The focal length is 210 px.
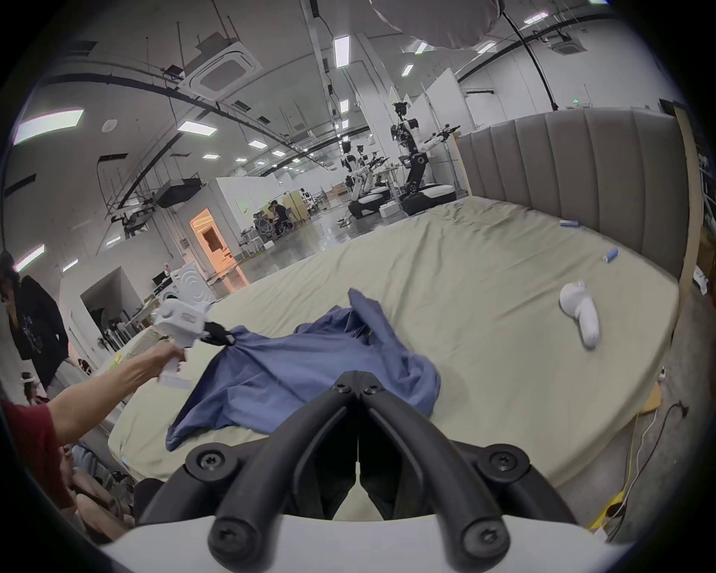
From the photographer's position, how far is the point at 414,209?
241.0 cm

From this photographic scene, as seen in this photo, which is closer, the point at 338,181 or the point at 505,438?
the point at 505,438

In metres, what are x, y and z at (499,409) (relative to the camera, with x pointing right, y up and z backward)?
(0.176, -0.151, -0.196)

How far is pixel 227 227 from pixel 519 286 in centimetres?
797.5

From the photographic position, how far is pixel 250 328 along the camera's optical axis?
665mm

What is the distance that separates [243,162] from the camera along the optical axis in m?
6.555

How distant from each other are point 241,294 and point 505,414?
1.229 m

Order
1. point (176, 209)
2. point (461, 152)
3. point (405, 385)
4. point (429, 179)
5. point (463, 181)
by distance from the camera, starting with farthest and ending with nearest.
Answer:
point (176, 209), point (429, 179), point (463, 181), point (461, 152), point (405, 385)

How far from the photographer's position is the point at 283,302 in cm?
74.4

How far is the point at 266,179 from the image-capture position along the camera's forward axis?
23.733 feet

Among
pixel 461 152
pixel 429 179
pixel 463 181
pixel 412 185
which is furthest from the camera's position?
pixel 429 179

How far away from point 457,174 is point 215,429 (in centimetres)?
381.0

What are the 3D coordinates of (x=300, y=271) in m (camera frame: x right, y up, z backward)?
(-0.270, 0.073, -0.981)

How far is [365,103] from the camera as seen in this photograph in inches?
176.67

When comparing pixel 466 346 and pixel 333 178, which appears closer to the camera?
pixel 466 346

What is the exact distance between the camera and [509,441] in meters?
0.156

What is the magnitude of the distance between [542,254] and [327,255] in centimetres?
88.8

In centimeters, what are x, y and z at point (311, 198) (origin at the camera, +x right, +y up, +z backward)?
(-165.5, 317.4, -706.5)

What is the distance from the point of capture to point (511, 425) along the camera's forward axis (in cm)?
17.0

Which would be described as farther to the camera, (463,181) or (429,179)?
(429,179)

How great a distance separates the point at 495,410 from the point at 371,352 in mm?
208

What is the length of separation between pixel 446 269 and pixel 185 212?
346.34 inches

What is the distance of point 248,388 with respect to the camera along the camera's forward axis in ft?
1.170
